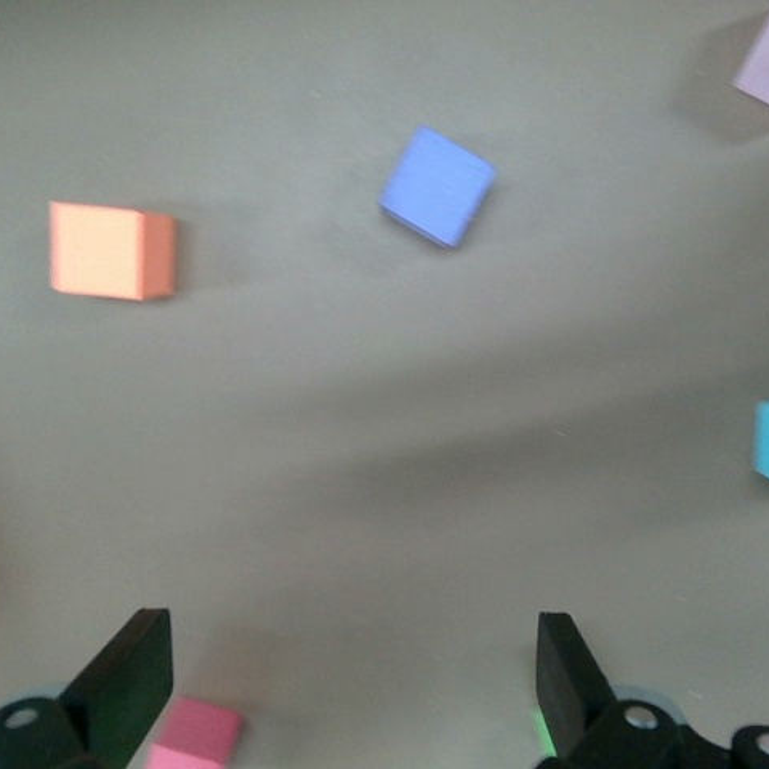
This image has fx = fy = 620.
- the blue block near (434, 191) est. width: 2.3 in.
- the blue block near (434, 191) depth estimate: 16.2 in.
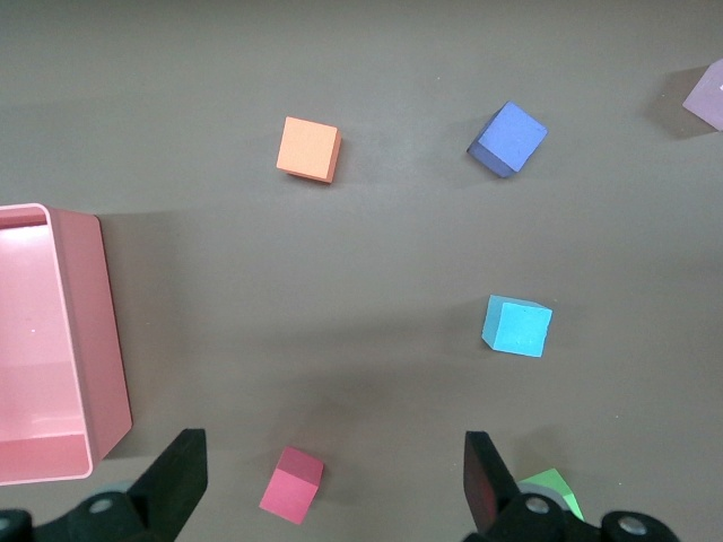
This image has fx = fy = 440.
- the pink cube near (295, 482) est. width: 2.2 in.
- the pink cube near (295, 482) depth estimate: 21.4 in.
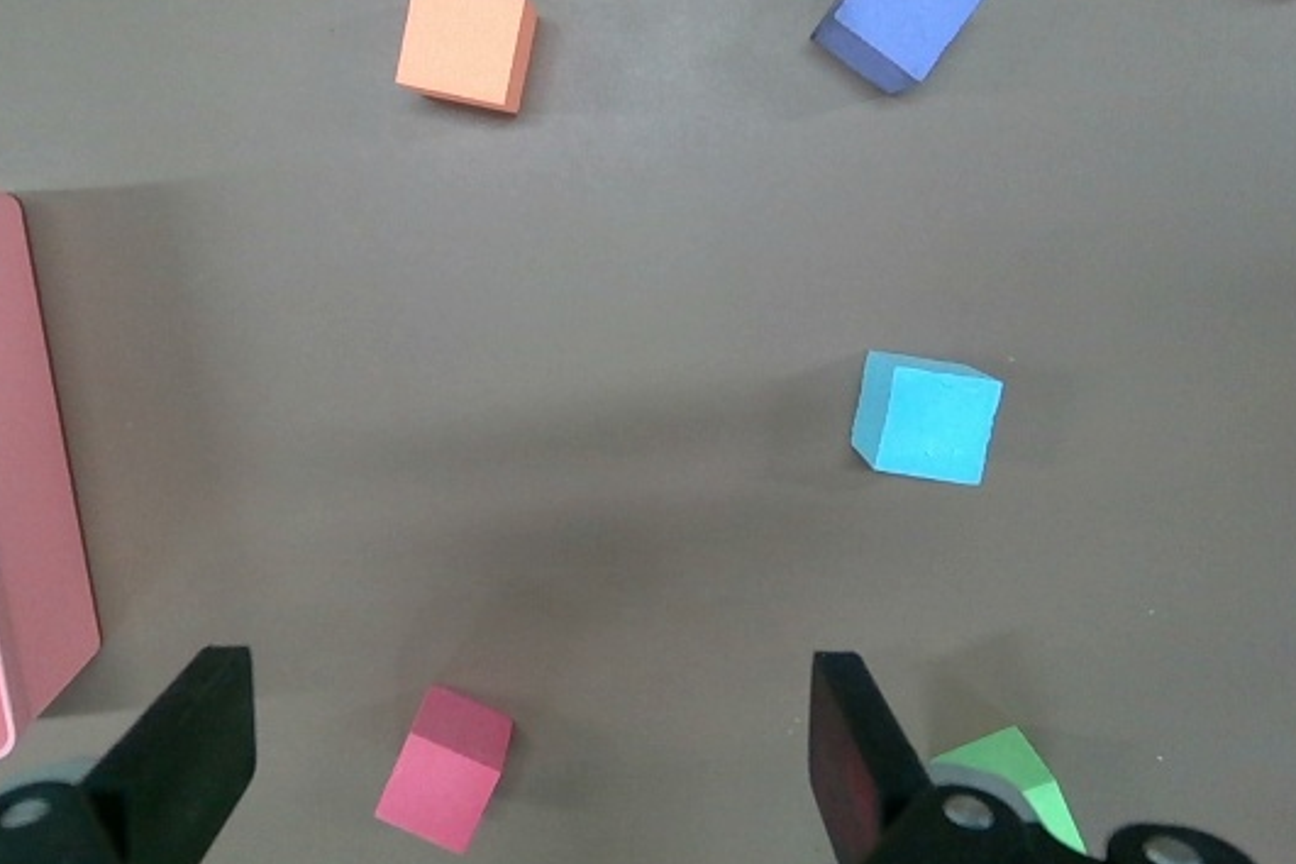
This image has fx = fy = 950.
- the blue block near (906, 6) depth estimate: 19.2 in.
